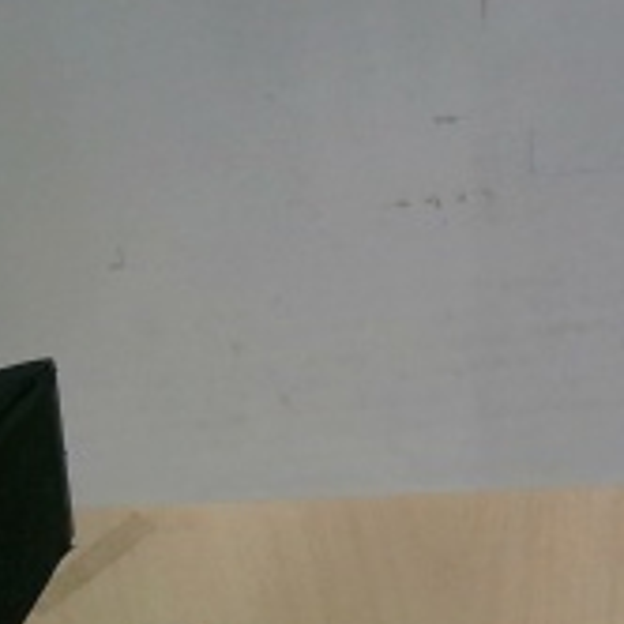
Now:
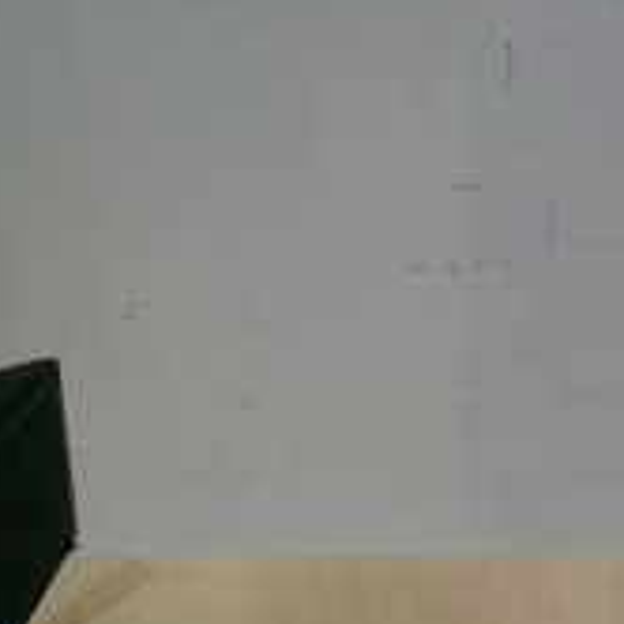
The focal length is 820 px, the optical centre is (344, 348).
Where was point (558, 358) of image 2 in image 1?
[544, 290]
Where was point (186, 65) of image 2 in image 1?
[163, 7]
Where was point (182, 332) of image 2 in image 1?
[171, 278]
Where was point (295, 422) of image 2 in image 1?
[286, 365]
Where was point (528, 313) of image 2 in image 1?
[512, 245]
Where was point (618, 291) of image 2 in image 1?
[601, 218]
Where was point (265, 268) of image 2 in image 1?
[250, 210]
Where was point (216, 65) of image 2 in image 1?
[192, 6]
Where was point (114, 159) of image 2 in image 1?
[96, 106]
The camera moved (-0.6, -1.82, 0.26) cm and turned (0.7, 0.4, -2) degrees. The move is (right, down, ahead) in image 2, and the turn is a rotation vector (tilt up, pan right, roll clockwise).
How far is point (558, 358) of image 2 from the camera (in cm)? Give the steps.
Same point in image 1: (544, 290)
Lens distortion: small
With the camera's turn undone = (544, 290) rotated by (-0.7, -0.4, 2) degrees = (540, 307)
Parallax in y = 307 − 358 = -51 px
Pixels from centre = 307 − 348 = -41 px
Depth = (focal length × move down − pixels from centre × move ahead) / parallax = (820 × (-1.82) − (-41) × 0.26) / (-51) = (-1492.4 − (-10.66)) / (-51) = -1481.74 / (-51) = 29.1 cm
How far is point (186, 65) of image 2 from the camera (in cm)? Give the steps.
Same point in image 1: (163, 7)
Lens distortion: small
With the camera's turn undone = (163, 7) rotated by (-0.7, -0.4, 2) degrees = (170, 12)
Parallax in y = 12 − 65 = -53 px
Pixels from centre = 12 − 348 = -336 px
Depth = (focal length × move down − pixels from centre × move ahead) / parallax = (820 × (-1.82) − (-336) × 0.26) / (-53) = (-1492.4 − (-87.36)) / (-53) = -1405.04 / (-53) = 26.5 cm
